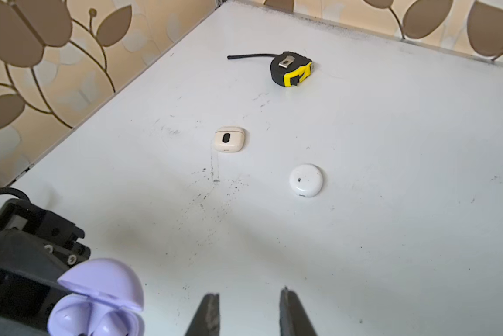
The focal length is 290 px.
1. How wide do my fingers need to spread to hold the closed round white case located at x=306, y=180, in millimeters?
Around 51mm
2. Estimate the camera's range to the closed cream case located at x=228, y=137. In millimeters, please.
Around 508mm
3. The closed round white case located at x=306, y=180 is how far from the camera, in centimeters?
Around 43.6cm
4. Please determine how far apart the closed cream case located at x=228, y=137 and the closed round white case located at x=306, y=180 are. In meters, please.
Around 0.152m
